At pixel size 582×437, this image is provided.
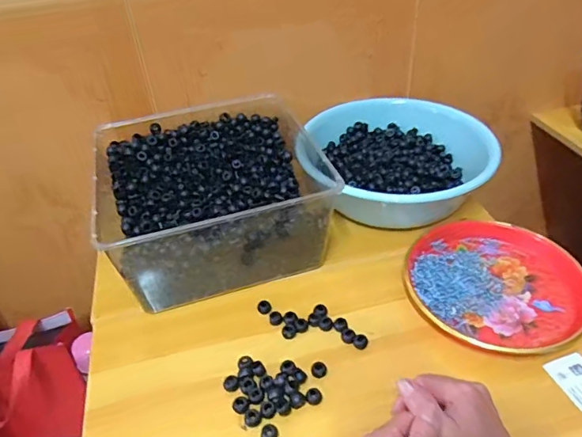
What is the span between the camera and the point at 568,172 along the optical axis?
1.361 metres

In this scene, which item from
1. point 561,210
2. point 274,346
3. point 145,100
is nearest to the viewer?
point 274,346

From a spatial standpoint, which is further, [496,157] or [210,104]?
[210,104]

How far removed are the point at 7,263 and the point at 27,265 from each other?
0.106 ft

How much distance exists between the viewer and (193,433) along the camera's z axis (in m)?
0.492

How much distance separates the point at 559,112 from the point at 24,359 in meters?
1.089

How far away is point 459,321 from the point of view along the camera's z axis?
1.864ft

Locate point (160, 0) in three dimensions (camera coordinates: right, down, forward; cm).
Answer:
(-18.8, -31.5, 68.6)

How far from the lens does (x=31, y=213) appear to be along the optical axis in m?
0.827

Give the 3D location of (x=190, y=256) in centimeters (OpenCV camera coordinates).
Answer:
(-12.5, 4.7, 58.6)

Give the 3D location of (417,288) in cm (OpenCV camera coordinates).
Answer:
(16.0, 8.8, 59.9)

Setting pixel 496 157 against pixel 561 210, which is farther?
pixel 561 210

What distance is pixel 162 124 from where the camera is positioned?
2.494ft

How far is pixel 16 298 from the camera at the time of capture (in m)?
0.880

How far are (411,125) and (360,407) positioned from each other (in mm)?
501

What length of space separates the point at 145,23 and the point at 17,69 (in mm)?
209

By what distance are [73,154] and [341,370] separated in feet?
1.866

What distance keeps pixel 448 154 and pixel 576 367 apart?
1.292ft

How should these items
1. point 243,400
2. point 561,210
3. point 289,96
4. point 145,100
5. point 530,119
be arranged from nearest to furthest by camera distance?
1. point 243,400
2. point 145,100
3. point 289,96
4. point 530,119
5. point 561,210

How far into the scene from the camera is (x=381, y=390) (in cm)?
53.1

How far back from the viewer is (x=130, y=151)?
2.317 ft

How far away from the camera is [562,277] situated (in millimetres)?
602

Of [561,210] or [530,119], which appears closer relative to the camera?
[530,119]
